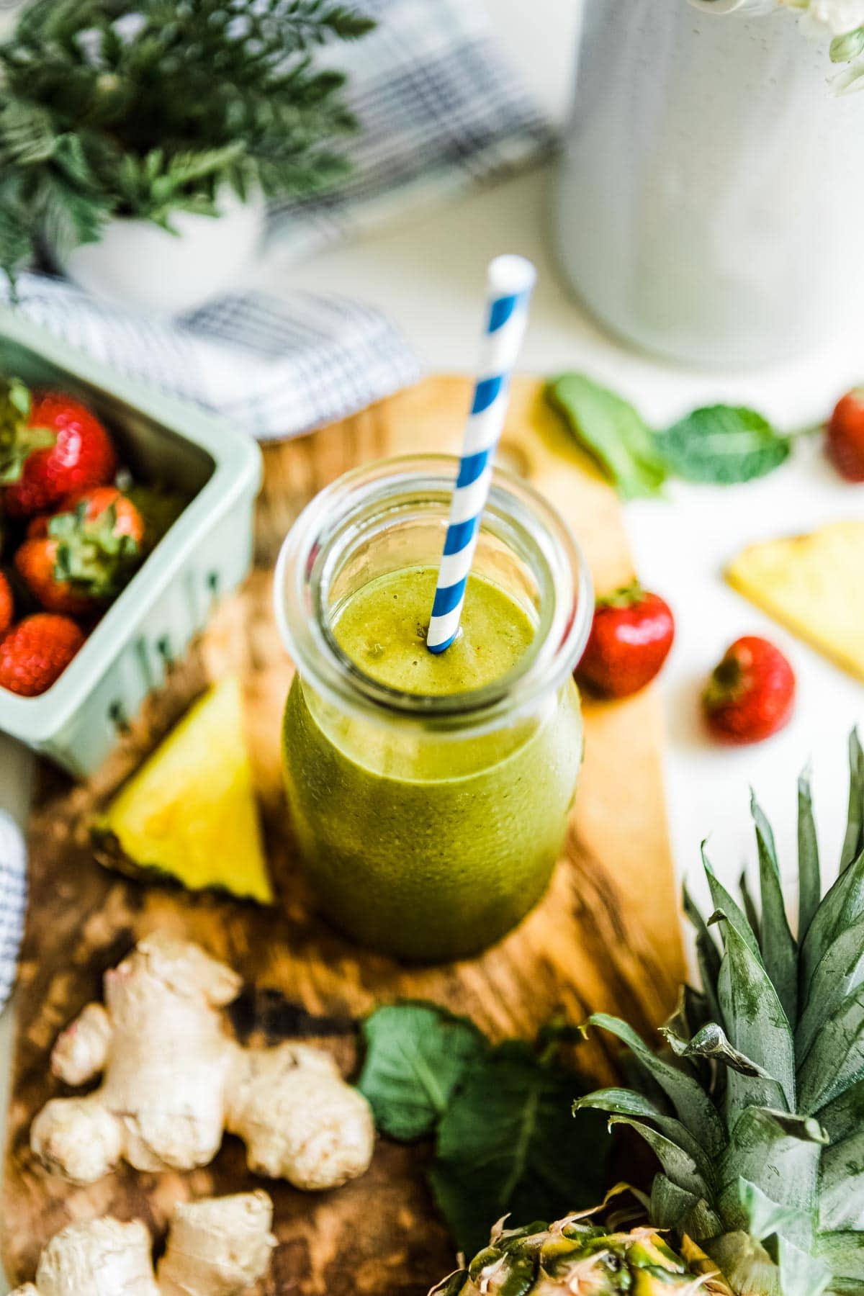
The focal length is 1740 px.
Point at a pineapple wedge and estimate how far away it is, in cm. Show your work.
Location: (193, 806)
Edges: (180, 881), (225, 680)
Apparent size = √((225 - 180)² + (881 - 680)²) = 206 px
Real size ≈ 5.5 cm
Depth = focal length × real size / apparent size = 1740 × 5.5 / 206 = 46.5 cm
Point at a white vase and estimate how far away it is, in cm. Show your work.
Location: (167, 258)
Edges: (71, 279), (261, 235)
Apparent size = √((261 - 71)² + (279 - 235)²) = 195 px
Real size ≈ 5.7 cm
Depth = focal length × real size / apparent size = 1740 × 5.7 / 195 = 50.9 cm
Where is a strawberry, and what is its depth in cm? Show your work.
Location: (82, 551)
Edges: (37, 597), (131, 500)
Apparent size = √((131 - 37)² + (597 - 500)²) = 135 px
Real size ≈ 3.5 cm
Depth = focal length × real size / apparent size = 1740 × 3.5 / 135 = 45.1 cm
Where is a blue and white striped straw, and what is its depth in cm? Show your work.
Location: (481, 440)
Edges: (438, 649), (520, 257)
Apparent size = √((520 - 438)² + (649 - 257)²) = 400 px
Real size ≈ 7.7 cm
Depth = focal length × real size / apparent size = 1740 × 7.7 / 400 = 33.5 cm
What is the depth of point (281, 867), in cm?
46.7
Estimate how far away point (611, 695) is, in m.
0.481
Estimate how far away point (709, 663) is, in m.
0.494
